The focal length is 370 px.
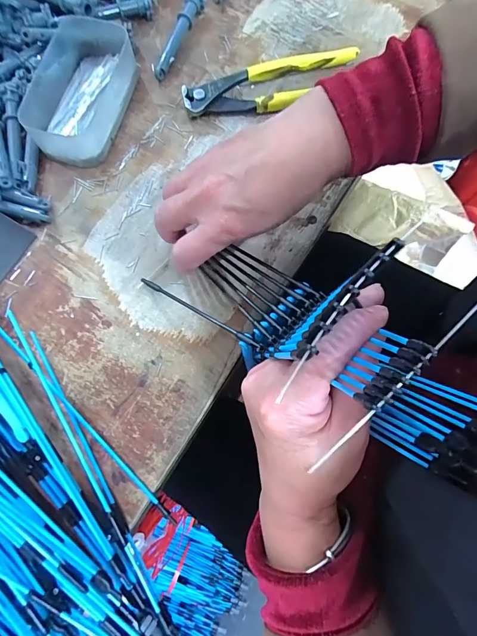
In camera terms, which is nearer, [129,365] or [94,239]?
[129,365]

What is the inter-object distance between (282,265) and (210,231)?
0.268 feet

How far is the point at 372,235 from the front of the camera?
673 mm

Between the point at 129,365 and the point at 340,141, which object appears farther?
the point at 129,365

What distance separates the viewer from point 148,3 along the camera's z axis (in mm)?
353

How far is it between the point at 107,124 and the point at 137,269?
130 millimetres

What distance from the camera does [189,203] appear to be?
239 millimetres

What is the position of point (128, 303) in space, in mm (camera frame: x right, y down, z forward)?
(-86, -11, 289)

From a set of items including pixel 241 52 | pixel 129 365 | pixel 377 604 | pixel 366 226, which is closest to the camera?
pixel 377 604

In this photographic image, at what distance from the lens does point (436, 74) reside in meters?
0.20

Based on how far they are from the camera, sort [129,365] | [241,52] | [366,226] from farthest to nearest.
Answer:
1. [366,226]
2. [241,52]
3. [129,365]

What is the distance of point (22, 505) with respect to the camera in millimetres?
222

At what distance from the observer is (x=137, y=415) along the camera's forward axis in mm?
265

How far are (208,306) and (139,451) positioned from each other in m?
0.12

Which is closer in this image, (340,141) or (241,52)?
(340,141)

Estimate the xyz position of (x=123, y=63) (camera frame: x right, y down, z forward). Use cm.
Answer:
(-10.3, -22.7, 33.1)

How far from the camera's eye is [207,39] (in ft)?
1.19

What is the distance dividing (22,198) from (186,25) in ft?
0.75

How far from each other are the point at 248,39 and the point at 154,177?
0.18 meters

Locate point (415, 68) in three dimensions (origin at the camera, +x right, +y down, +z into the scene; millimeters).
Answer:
(99, -139, 207)

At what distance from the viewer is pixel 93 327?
0.28 metres

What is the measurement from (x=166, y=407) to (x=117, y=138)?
24.1 cm

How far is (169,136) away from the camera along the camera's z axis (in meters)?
0.33
